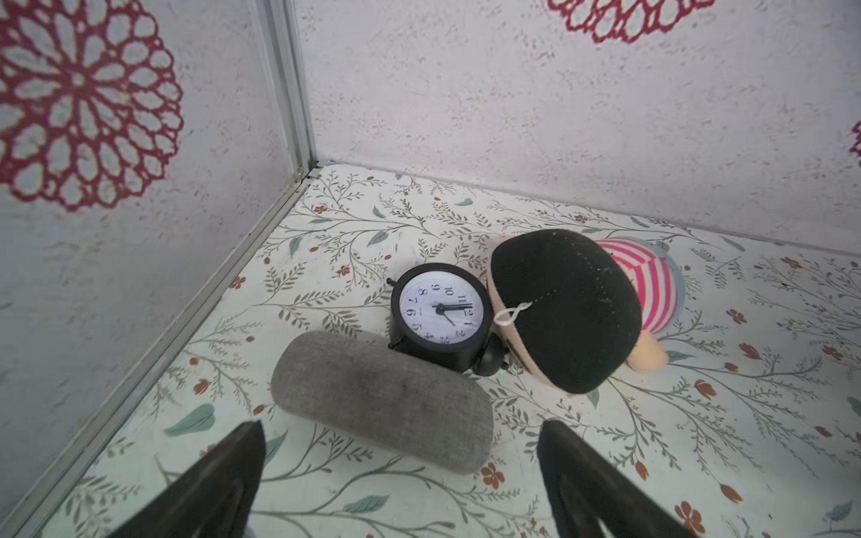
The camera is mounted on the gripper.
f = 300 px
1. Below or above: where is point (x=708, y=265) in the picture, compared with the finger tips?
above
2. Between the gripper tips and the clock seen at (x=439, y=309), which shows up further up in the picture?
the clock seen at (x=439, y=309)
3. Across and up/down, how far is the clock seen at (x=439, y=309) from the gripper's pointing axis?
0.025 metres right, 0.056 metres down
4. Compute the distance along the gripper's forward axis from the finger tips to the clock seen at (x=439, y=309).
0.148 metres
